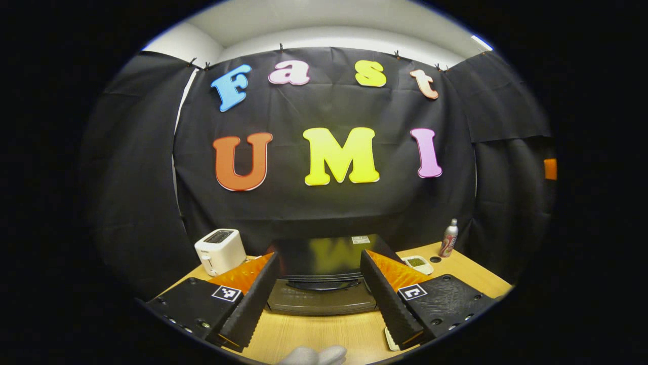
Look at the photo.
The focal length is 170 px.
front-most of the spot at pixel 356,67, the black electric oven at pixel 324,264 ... the black electric oven at pixel 324,264
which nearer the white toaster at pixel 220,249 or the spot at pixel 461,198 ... the white toaster at pixel 220,249
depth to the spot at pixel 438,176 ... 65.5 cm
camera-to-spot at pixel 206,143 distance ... 61.1 cm
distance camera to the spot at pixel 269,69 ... 63.2 cm
